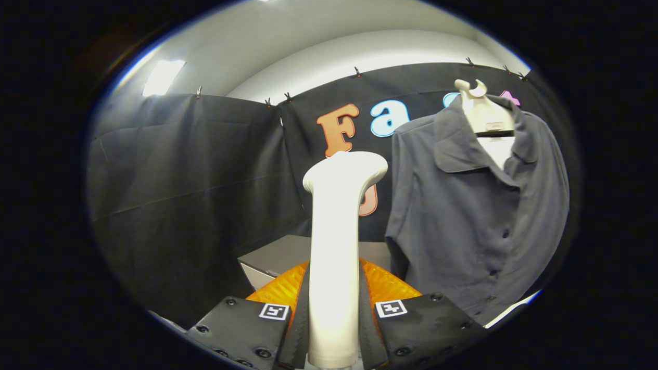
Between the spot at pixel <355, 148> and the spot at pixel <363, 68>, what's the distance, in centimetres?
Somewhere around 68.7 cm.
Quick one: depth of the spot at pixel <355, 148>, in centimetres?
I'd say 94.1 cm.
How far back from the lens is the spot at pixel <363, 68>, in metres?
Depth: 0.887 m.
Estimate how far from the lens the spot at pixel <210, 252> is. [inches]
The spot at pixel <210, 252> sits about 25.2 in away.
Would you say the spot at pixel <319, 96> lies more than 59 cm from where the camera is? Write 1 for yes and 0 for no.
1
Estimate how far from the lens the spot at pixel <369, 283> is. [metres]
Depth: 0.091 m.
